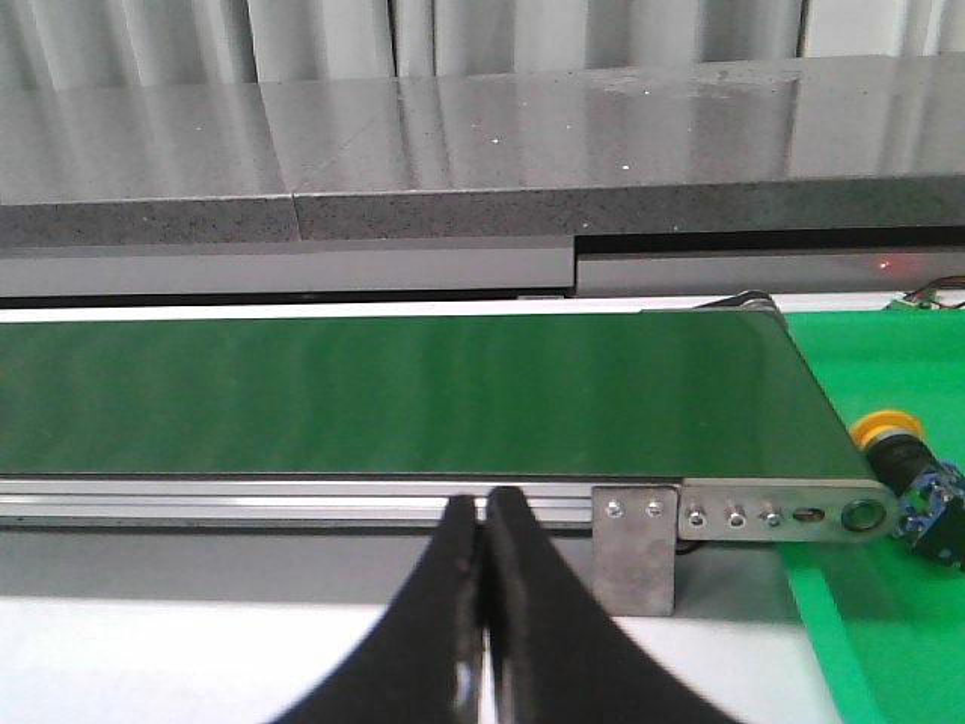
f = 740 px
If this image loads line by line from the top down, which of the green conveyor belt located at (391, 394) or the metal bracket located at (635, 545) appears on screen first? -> the green conveyor belt
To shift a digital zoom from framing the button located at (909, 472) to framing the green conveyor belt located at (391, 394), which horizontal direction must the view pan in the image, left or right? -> left
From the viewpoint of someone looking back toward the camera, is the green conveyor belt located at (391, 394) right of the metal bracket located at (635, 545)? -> yes
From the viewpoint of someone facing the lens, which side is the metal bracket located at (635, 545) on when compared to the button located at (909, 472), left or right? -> right
